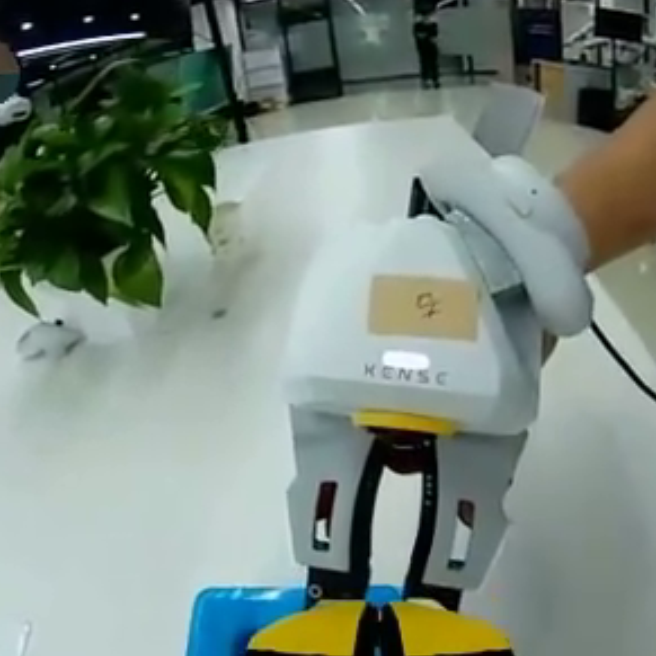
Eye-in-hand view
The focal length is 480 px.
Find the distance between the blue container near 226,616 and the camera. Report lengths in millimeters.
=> Approximately 253 mm.
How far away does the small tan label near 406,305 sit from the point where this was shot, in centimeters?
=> Approximately 10.9 cm.
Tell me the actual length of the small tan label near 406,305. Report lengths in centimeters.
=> Approximately 2.5 cm.
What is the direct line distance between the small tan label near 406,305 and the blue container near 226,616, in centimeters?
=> Approximately 23.4 cm.
